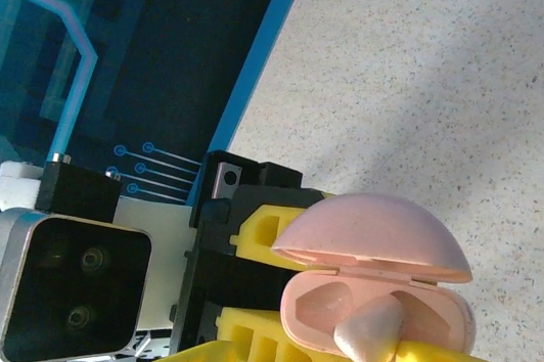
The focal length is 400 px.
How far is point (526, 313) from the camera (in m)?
0.295
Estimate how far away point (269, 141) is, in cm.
56.4
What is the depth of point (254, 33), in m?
0.671
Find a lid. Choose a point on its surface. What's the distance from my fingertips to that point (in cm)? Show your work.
Where the fingertips would meet: pixel (315, 359), depth: about 9.3 cm
Lid: pixel (370, 231), depth: about 9.5 cm
Forward = object depth - fingertip depth = 9.5 - 9.3 = 0.2 cm
Right of the fingertips: about 1.3 cm
Down from the fingertips: about -3.0 cm
Straight-line distance = sqrt(forward^2 + right^2 + down^2) = sqrt(0.2^2 + 1.3^2 + (-3.0)^2) = 3.3 cm
